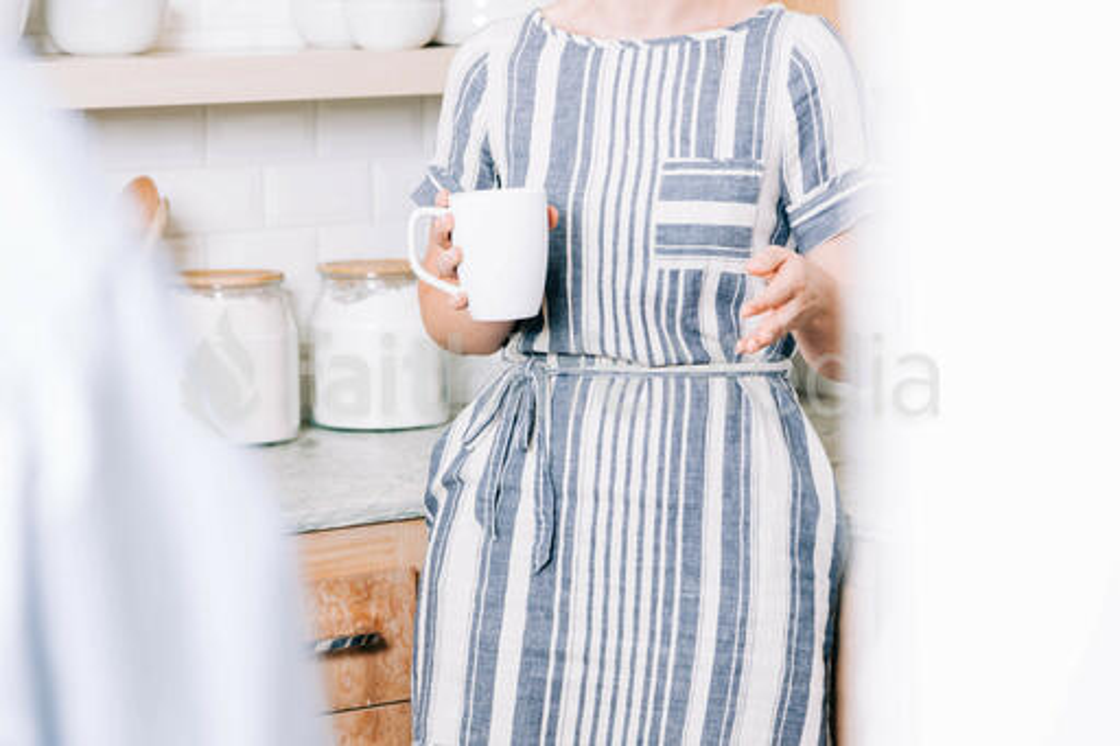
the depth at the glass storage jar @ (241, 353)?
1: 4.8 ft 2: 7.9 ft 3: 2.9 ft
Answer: 2: 7.9 ft
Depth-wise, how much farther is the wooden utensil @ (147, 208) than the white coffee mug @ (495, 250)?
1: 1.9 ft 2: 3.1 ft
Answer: 1: 1.9 ft
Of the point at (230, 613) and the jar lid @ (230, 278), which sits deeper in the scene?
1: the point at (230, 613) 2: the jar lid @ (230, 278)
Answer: 2: the jar lid @ (230, 278)
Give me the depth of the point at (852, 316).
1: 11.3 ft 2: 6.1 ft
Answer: 2: 6.1 ft
